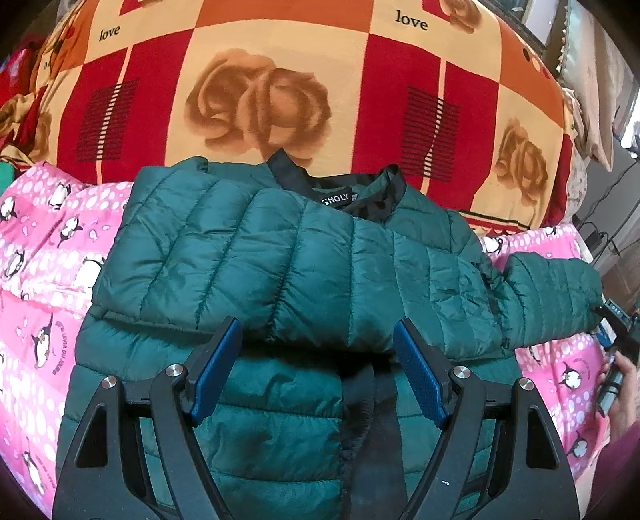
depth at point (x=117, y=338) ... 0.128 meters.
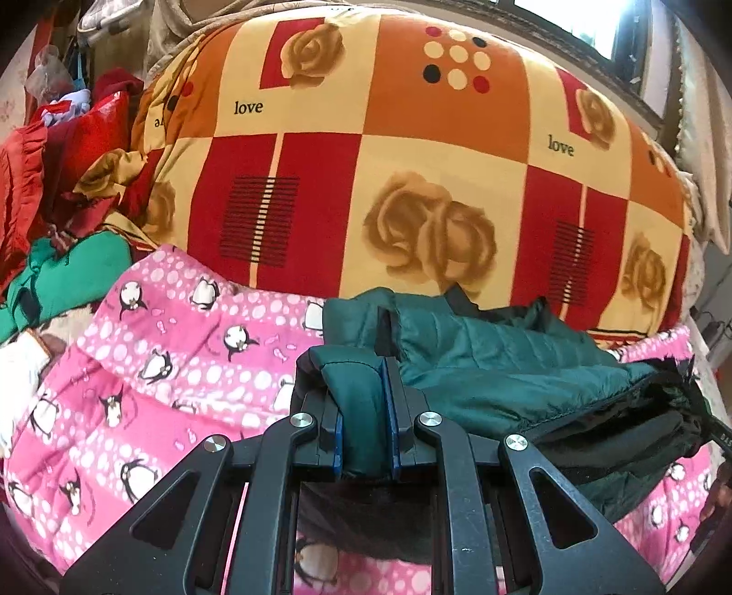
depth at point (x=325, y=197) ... 0.390 meters.
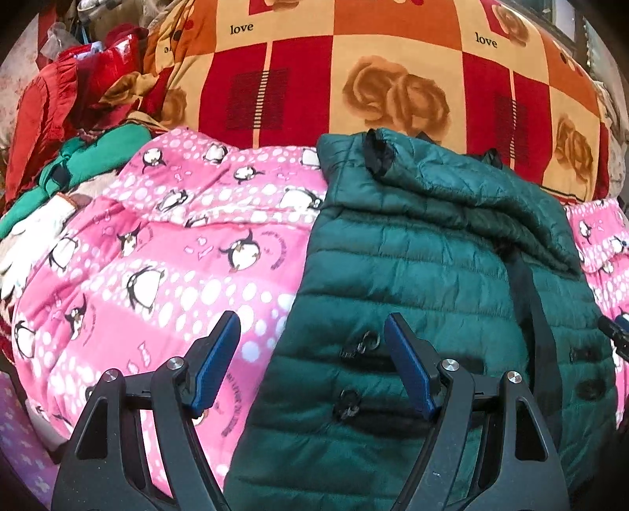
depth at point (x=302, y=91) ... 0.372 meters.
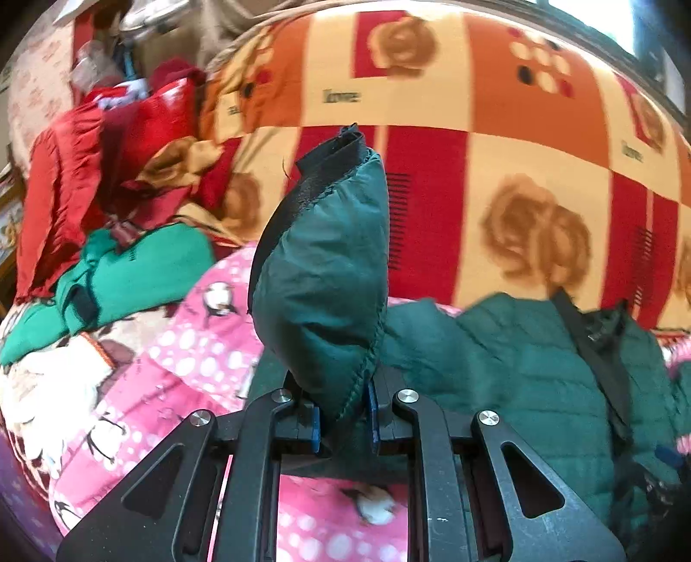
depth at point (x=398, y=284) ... 0.361 meters.
